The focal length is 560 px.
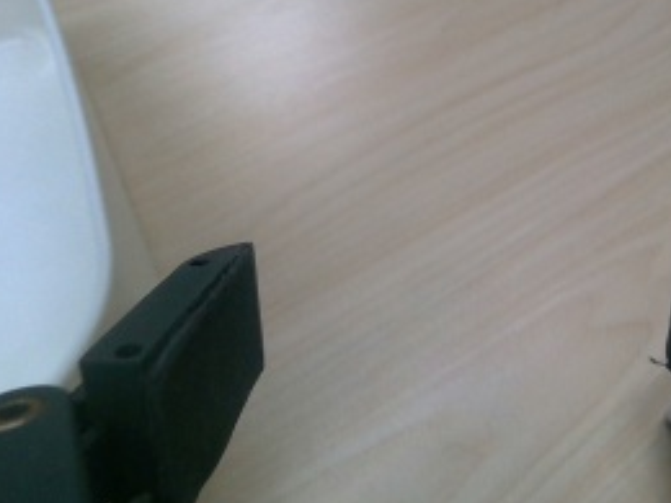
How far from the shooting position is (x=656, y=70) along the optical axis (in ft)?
0.891

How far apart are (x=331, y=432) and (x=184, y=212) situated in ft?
0.366

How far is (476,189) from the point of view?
0.238 meters

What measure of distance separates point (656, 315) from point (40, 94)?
0.974 feet

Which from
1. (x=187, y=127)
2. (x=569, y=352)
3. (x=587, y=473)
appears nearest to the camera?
(x=587, y=473)

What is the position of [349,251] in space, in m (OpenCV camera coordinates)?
(0.006, 0.000, 0.227)

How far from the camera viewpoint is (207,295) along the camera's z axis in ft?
0.278

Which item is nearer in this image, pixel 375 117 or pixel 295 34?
pixel 375 117

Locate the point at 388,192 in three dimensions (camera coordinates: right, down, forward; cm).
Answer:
(2.3, -2.6, 24.1)

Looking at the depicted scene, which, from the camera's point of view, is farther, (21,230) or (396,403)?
(21,230)

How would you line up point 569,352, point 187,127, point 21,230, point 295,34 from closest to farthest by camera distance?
point 569,352, point 21,230, point 187,127, point 295,34

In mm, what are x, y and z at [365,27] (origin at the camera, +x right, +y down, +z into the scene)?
(17, -122, 303)

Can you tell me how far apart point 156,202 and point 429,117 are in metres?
0.128

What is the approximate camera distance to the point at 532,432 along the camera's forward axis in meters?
0.184

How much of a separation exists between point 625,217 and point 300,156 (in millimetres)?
145

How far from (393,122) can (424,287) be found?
0.293 feet

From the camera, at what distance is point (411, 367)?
0.199 m

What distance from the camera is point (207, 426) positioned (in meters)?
0.081

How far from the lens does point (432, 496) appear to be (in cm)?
17.7

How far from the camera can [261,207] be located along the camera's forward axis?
24.2cm

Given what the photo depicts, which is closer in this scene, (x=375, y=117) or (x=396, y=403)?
(x=396, y=403)

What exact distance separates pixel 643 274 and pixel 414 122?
123 mm

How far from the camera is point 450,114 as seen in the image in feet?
0.864
